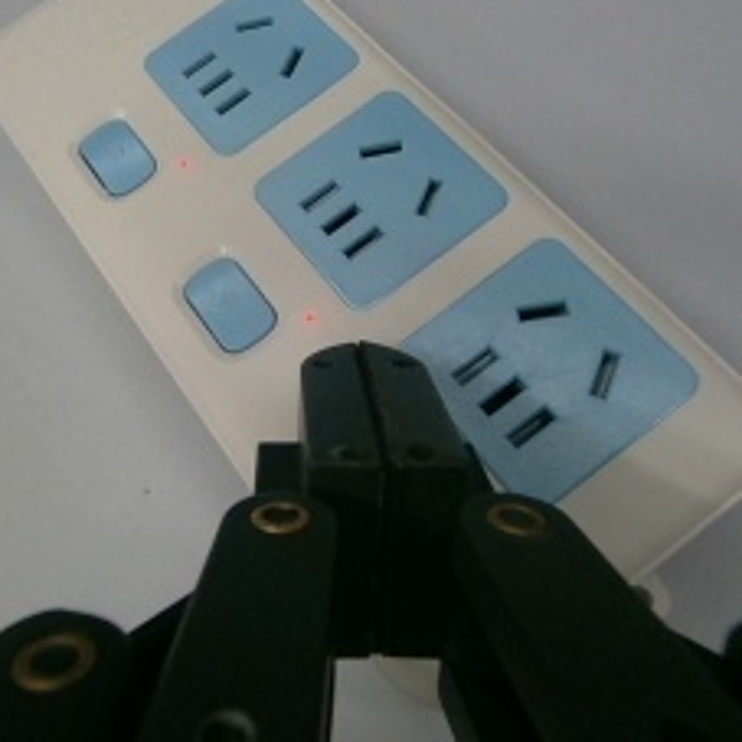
width across the small blue button near column 223, row 295: 11 millimetres
the power strip near column 302, row 217 → the small blue button near column 223, row 295 length: 20 millimetres
